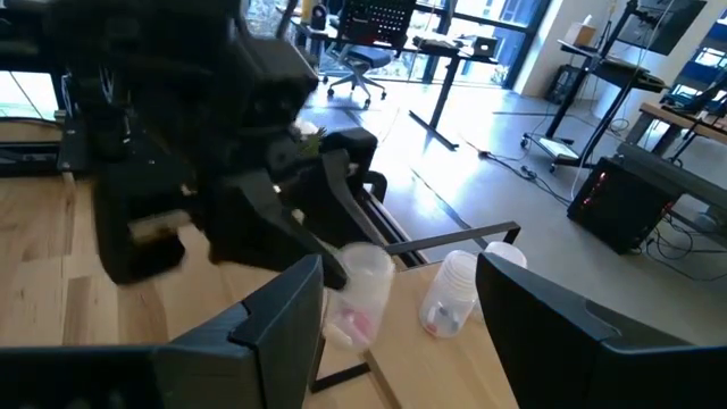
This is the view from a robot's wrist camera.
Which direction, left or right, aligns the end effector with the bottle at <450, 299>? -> right
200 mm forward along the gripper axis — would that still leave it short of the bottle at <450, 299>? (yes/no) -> no
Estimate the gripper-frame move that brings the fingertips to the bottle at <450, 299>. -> 44 mm to the right, 95 mm down and 120 mm forward
